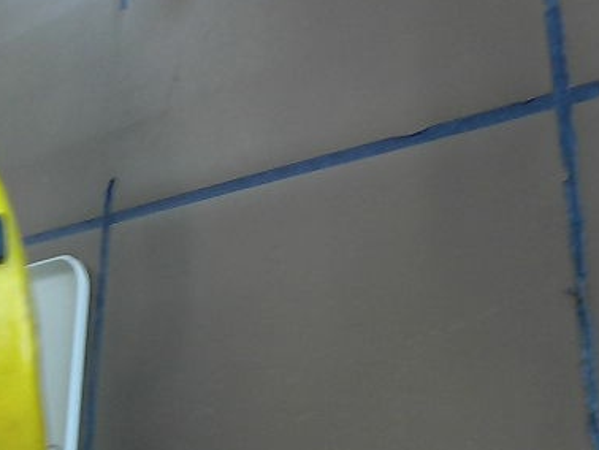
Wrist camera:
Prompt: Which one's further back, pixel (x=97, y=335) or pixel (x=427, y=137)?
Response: pixel (x=97, y=335)

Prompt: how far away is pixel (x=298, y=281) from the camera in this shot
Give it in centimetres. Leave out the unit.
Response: 50.2

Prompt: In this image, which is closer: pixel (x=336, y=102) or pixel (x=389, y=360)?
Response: pixel (x=389, y=360)

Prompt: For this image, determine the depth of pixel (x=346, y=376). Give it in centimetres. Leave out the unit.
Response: 46.2

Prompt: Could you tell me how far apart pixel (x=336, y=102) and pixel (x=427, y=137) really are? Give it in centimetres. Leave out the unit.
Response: 8.2

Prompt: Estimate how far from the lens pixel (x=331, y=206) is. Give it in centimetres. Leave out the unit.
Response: 49.7

